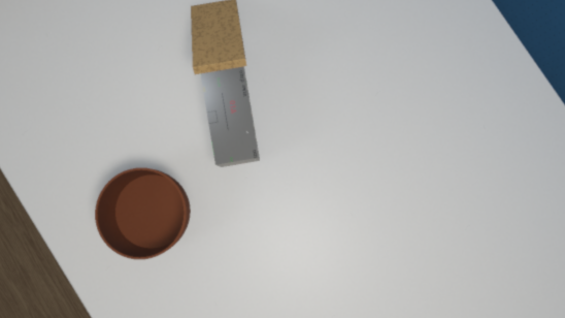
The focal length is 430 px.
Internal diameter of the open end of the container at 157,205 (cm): 8
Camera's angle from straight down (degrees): 4
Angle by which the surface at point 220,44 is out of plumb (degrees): 54
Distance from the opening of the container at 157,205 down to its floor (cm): 4
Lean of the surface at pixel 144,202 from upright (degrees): 90
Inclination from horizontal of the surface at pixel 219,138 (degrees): 0
